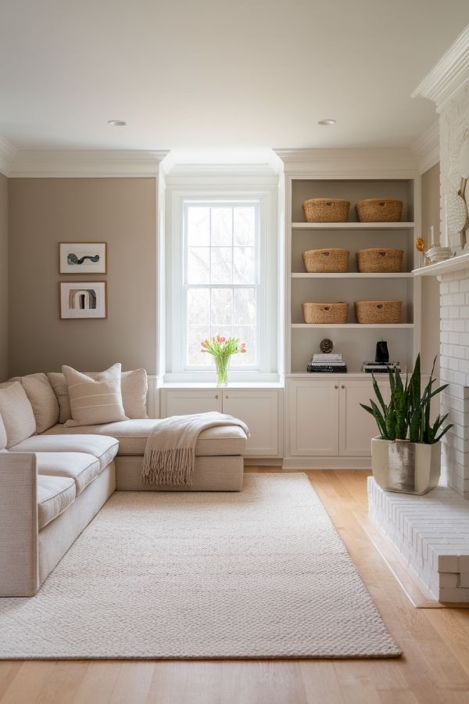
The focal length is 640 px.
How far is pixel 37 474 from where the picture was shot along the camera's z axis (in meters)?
3.37

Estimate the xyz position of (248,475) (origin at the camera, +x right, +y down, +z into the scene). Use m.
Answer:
(0.12, 1.00, 5.21)

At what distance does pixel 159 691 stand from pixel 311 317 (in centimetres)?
379

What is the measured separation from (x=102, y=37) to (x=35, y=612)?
9.00ft

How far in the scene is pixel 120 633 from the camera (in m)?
2.49

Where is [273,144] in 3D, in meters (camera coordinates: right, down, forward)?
(0.32, -1.69, 5.23)

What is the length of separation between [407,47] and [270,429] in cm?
319

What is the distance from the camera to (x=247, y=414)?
18.2ft

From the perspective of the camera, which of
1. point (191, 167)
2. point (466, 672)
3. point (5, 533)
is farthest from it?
point (191, 167)

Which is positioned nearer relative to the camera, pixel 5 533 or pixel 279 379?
pixel 5 533

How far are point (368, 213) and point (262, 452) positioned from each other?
88.1 inches

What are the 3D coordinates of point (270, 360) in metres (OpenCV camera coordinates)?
(0.34, 0.08, 6.07)

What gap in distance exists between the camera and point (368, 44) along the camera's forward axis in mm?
3338

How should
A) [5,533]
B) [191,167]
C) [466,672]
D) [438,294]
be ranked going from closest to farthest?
[466,672], [5,533], [438,294], [191,167]

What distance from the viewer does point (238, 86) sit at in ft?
12.9

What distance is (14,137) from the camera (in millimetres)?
4977

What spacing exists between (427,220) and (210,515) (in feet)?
9.92

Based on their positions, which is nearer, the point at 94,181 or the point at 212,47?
the point at 212,47

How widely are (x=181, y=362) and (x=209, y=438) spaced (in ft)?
5.09

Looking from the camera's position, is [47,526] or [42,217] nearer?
[47,526]

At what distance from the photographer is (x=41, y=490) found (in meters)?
3.02

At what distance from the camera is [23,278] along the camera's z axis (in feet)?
18.2

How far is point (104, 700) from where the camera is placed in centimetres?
206
